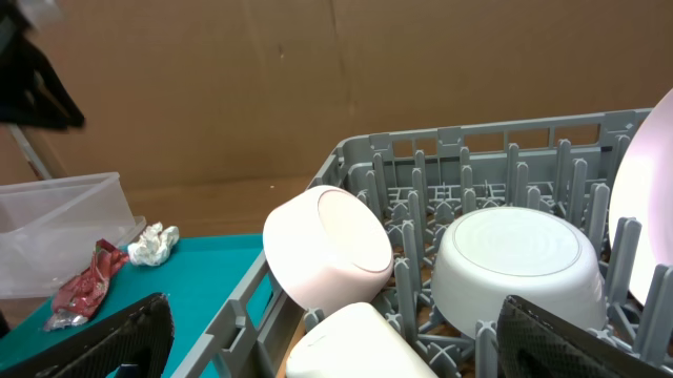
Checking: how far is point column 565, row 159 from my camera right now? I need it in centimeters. 40.7cm
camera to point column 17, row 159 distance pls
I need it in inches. 34.9in
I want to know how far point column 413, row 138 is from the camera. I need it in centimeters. 47.1cm
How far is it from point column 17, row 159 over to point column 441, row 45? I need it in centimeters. 106.9cm
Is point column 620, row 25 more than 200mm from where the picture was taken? Yes
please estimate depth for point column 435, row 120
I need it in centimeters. 57.2cm
